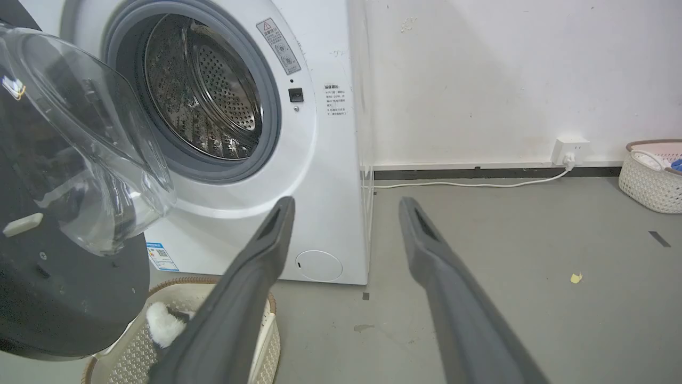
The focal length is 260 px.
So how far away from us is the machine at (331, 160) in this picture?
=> 0.455m
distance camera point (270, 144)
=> 0.479m
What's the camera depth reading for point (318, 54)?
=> 0.368m
